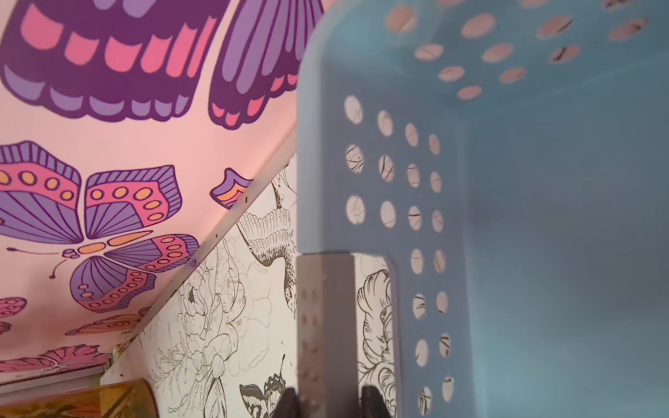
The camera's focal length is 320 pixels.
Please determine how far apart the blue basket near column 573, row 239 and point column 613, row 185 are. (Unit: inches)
0.8 inches
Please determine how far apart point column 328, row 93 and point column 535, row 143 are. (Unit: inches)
3.3 inches
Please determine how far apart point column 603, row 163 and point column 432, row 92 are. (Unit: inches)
2.4 inches
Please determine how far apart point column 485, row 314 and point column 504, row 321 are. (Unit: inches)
0.3 inches
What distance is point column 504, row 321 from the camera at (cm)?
12.7 centimeters
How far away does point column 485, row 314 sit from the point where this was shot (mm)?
131 millimeters
